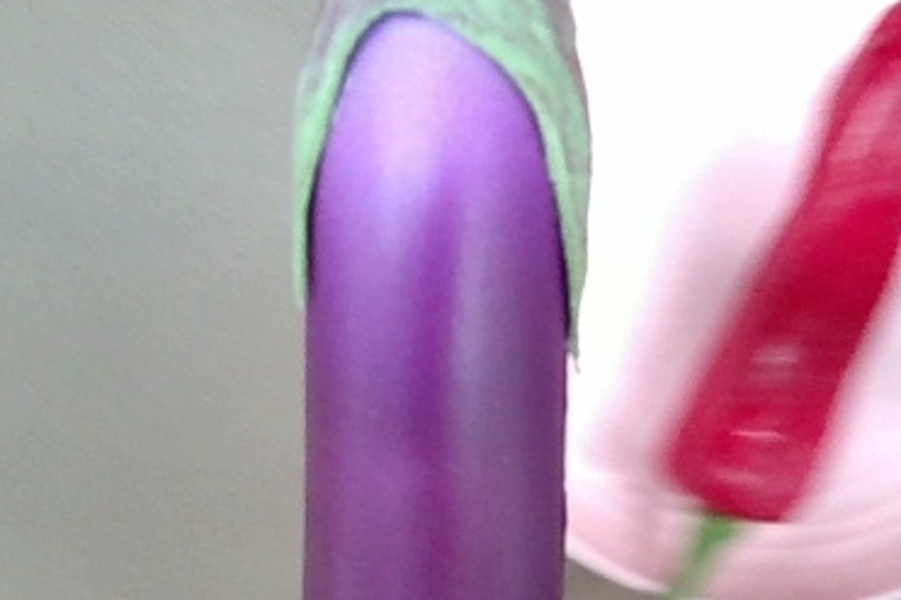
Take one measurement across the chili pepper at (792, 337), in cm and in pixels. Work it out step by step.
Physical span ≈ 3.1 cm
Endpoints: (737, 314), (851, 362)
Span in the image = √((851 - 737)² + (362 - 314)²) = 124 px
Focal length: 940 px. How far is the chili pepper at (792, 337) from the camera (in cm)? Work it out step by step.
Depth = focal length · physical span / span in the image = 940 · 3.1 / 124 = 23.5 cm
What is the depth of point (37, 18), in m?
0.28
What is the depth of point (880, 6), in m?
0.25
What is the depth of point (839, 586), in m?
0.26
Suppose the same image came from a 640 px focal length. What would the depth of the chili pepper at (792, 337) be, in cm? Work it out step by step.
Depth = focal length · physical span / span in the image = 640 · 3.1 / 124 = 16.0 cm
